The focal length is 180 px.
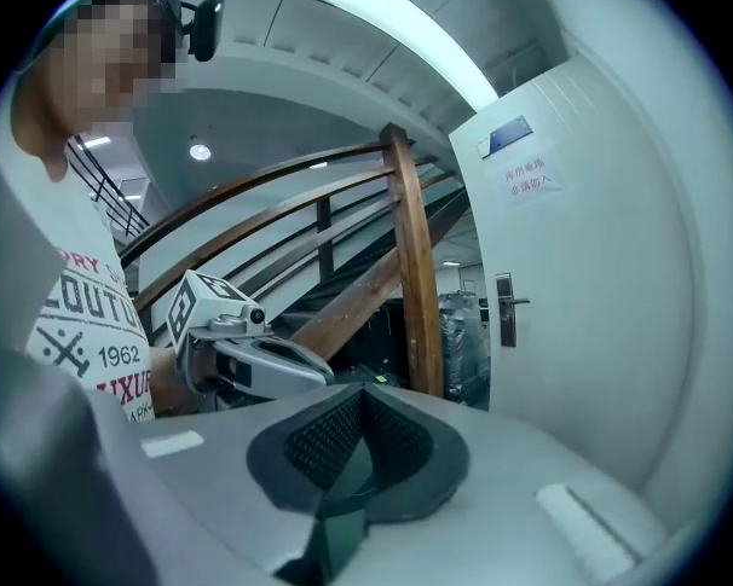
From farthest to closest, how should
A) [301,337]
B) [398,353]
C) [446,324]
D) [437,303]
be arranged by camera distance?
1. [398,353]
2. [446,324]
3. [437,303]
4. [301,337]

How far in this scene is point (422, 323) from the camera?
0.94m

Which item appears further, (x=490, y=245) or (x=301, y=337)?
(x=301, y=337)

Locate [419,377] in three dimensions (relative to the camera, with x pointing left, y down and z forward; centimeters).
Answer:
(-30.8, 49.8, 99.0)

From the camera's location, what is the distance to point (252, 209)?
1.83 m

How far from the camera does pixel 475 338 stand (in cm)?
140.6

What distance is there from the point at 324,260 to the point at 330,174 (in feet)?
4.01

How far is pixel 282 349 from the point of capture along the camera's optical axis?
0.511ft

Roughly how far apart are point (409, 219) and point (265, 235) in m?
1.76

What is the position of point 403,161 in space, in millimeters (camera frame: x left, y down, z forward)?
(-203, -743, 891)

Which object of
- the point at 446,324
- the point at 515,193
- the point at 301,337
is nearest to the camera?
the point at 515,193

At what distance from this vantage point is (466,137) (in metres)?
0.59

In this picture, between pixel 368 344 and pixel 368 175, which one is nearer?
pixel 368 175

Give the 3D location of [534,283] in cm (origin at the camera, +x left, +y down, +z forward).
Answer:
(-57.3, -3.6, 49.3)

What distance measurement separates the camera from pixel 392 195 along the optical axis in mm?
947

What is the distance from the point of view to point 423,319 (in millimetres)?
932

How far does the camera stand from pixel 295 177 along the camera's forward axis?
6.632 ft

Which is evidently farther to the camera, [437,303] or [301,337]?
[437,303]

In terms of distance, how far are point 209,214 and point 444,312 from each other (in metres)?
2.58

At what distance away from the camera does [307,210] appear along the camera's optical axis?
2.16 meters

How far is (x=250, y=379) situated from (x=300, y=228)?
2.31 metres

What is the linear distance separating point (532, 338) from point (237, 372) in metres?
0.81

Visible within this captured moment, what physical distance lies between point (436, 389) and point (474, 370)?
682mm
